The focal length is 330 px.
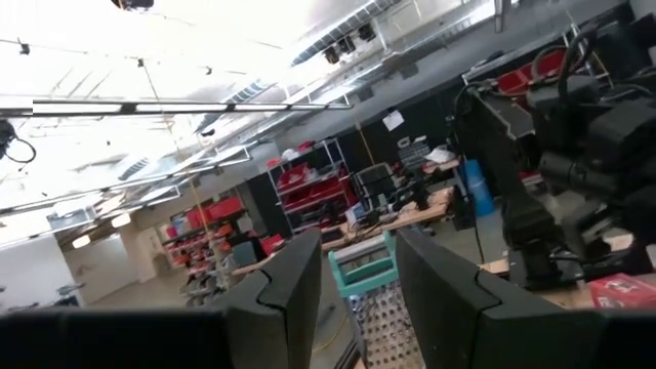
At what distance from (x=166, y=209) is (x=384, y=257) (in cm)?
512.4

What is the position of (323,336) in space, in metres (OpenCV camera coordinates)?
(-0.063, 1.272, 2.820)

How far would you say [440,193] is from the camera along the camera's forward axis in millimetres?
2405

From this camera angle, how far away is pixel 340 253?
56.3cm

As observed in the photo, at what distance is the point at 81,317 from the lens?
3.5cm

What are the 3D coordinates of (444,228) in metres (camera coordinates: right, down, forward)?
(1.270, 0.452, 3.705)

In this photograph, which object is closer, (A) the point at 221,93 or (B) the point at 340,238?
(B) the point at 340,238

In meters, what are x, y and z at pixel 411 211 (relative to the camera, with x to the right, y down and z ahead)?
(0.543, 0.162, 2.231)

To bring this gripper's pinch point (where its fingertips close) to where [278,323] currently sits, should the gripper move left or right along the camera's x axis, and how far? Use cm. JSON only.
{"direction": "left", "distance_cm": 1.9}

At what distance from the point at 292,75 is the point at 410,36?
1627mm

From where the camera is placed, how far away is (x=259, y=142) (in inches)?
205.14

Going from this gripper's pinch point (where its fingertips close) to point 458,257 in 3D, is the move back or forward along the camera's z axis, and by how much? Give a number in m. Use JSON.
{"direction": "back", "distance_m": 0.029}

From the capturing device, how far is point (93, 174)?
4.551m

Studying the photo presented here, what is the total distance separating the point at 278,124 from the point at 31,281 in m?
3.923

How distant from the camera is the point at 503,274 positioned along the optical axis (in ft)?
2.443

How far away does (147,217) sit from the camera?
491.8cm

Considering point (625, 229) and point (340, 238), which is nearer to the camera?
point (625, 229)

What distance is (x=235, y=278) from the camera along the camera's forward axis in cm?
298.2

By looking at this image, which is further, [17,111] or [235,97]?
[235,97]

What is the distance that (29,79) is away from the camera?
2885 millimetres

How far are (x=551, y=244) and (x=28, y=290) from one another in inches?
229.24

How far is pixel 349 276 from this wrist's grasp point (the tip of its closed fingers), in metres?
0.478

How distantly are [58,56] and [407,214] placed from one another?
10.377ft

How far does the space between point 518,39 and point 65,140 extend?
5634 millimetres

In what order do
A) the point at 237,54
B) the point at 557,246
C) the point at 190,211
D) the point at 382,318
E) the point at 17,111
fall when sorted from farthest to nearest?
the point at 237,54, the point at 190,211, the point at 17,111, the point at 557,246, the point at 382,318

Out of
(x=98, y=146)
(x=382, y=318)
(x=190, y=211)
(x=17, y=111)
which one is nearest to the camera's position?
(x=382, y=318)

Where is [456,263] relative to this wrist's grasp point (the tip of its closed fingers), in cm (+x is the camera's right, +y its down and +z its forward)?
(1.9, -0.1, -3.3)
